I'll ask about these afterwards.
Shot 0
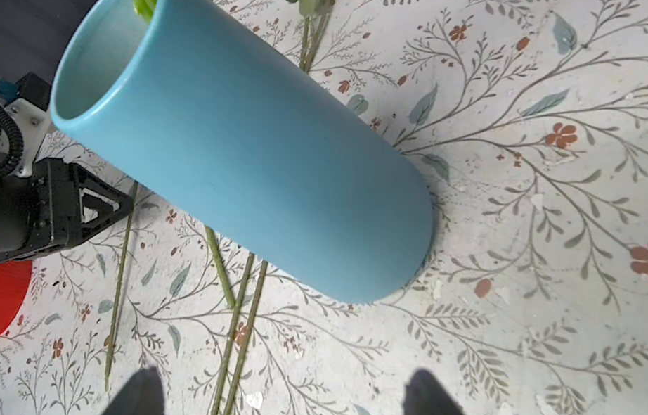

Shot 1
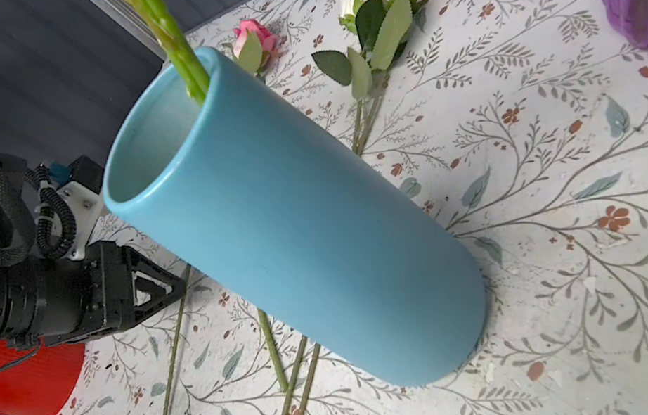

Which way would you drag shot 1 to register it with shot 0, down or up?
up
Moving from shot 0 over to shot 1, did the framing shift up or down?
up
